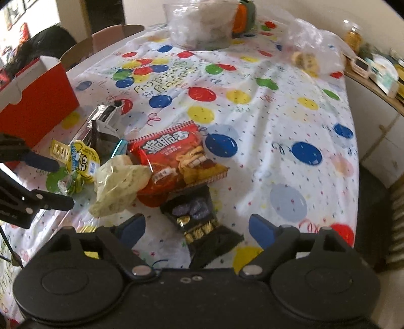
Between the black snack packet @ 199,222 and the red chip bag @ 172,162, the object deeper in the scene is the red chip bag.
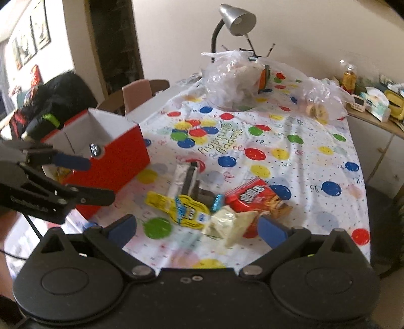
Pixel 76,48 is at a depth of 1370 mm.
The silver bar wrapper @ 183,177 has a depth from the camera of 369 mm.
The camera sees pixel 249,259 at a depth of 257 mm.
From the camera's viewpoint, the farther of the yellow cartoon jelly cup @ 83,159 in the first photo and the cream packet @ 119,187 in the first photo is the yellow cartoon jelly cup.
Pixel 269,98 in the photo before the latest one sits 308 mm from the camera.
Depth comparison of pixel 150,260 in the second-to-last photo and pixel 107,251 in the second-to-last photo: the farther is pixel 150,260 in the second-to-last photo.
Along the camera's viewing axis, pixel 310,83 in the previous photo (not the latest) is 355 mm out.
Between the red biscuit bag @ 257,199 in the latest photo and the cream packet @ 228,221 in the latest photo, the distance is 74 mm.
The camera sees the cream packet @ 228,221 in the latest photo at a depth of 257 mm.
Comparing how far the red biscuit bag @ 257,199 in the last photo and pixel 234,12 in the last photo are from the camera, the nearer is the red biscuit bag @ 257,199 in the last photo.
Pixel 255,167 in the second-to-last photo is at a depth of 225 mm.
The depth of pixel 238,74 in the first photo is 352 mm.
